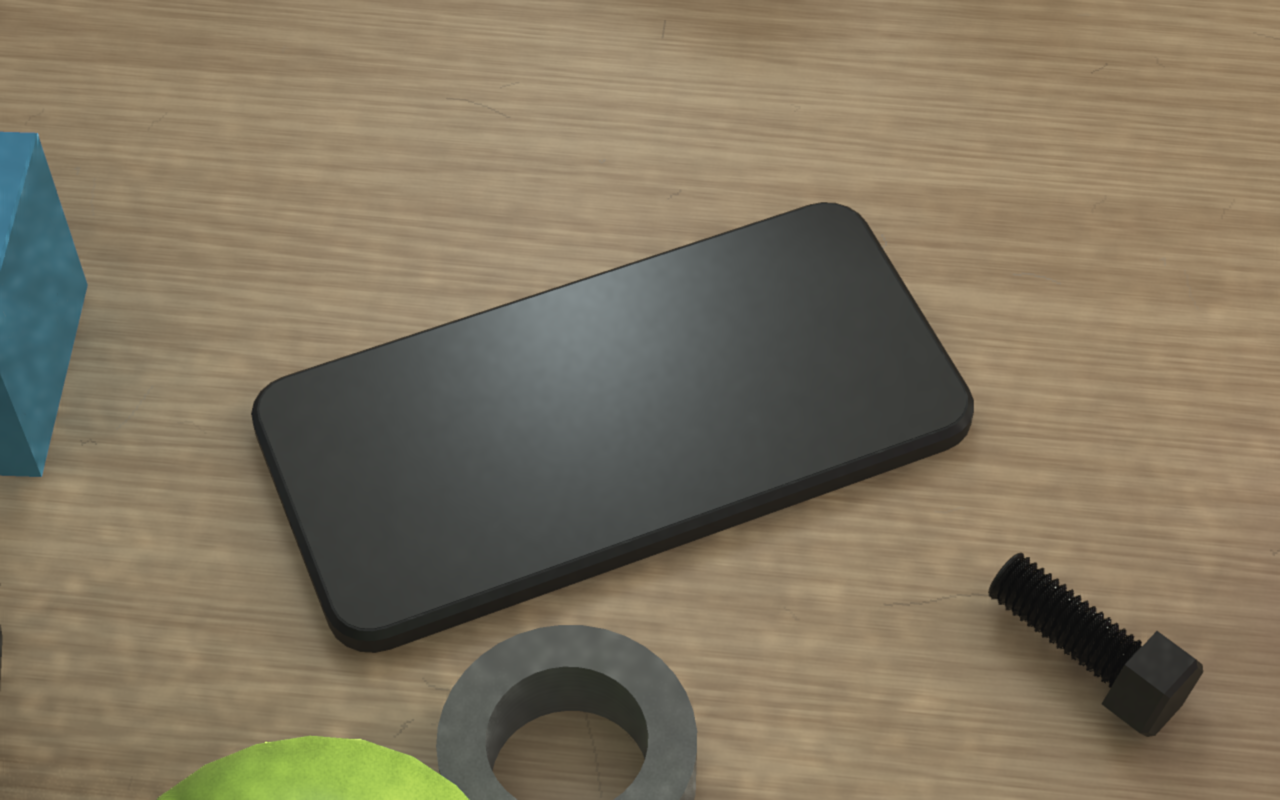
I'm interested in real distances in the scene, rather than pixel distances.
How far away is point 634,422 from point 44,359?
131 millimetres

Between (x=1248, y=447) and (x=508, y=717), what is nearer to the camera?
(x=508, y=717)

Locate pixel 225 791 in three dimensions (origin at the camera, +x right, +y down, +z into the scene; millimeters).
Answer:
(-70, 66, 382)

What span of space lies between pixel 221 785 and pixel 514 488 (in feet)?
0.404

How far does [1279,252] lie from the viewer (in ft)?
1.761

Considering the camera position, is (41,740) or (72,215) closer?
(41,740)

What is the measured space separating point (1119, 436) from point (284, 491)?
186 millimetres

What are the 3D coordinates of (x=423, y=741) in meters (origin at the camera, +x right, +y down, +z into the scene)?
(-0.044, 0.070, 0.463)

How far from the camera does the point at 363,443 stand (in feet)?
1.628

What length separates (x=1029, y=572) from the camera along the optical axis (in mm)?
469

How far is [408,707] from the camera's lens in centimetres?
46.8

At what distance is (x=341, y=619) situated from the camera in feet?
1.545

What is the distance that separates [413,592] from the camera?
0.474 meters

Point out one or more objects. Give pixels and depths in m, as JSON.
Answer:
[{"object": "phone", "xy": [603, 423], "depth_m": 0.499}]

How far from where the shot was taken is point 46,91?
0.569 metres

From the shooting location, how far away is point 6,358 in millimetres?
473

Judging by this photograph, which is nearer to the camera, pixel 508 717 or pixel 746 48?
pixel 508 717

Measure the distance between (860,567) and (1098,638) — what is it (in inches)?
2.13
